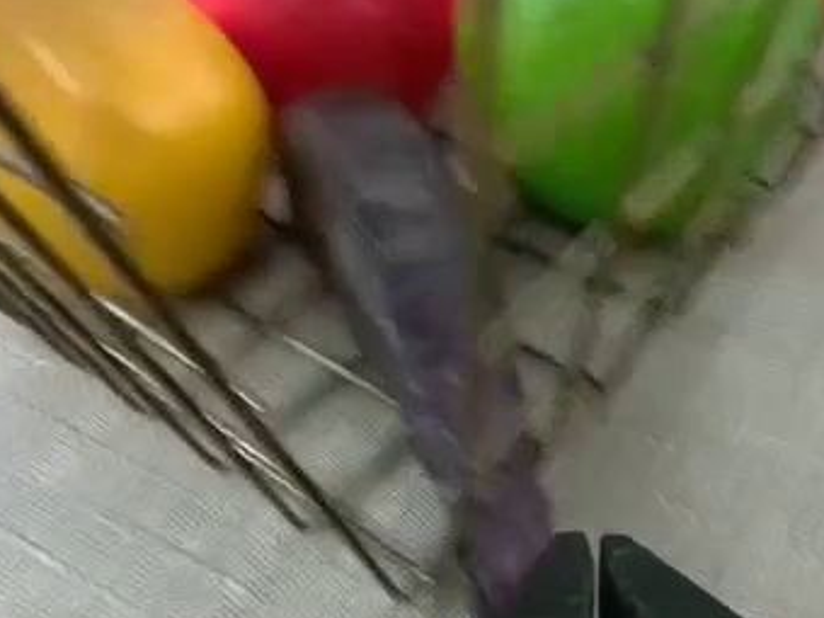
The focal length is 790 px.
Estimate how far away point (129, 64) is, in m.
0.148
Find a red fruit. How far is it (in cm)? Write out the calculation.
Location: (318, 35)
Edge pixels: (238, 50), (451, 50)
Size in pixels = 451 - 238 = 213 px
True size ≈ 4.6 cm
Depth = focal length * true size / size in pixels = 790 * 4.6 / 213 = 17.1 cm
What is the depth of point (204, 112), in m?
0.158
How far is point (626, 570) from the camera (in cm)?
9.0
